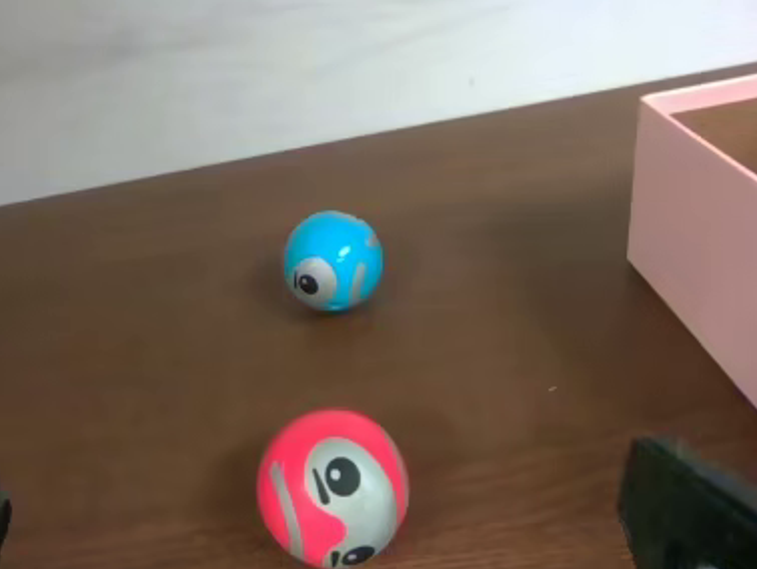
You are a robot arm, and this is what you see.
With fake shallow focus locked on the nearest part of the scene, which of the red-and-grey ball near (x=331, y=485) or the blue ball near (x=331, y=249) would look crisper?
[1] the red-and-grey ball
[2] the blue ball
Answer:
[1] the red-and-grey ball
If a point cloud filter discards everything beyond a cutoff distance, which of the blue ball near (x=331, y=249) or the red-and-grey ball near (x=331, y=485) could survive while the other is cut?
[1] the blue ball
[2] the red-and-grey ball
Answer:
[2] the red-and-grey ball
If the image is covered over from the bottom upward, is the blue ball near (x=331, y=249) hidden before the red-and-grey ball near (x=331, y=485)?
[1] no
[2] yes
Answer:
[1] no
